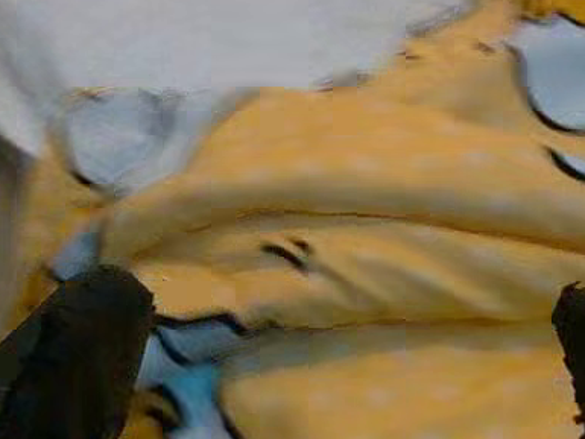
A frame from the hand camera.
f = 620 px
(1) What depth does the camera see pixel column 55, row 102 at in m? Digits only.
Solution: 0.525
(2) Find the distance between pixel column 101, row 11 and the camera. Answer in m. Digits only.
Solution: 0.617
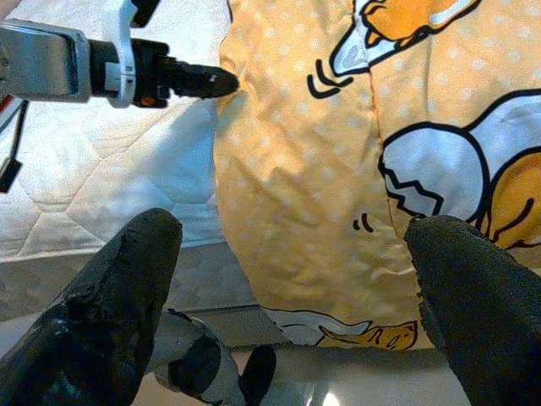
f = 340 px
(3) What depth does the camera see pixel column 513, row 285 at in m? Digits only.
Solution: 0.066
(4) Find the distance between pixel column 287, row 155 and the camera. Answer in m. Digits only.
Solution: 0.331
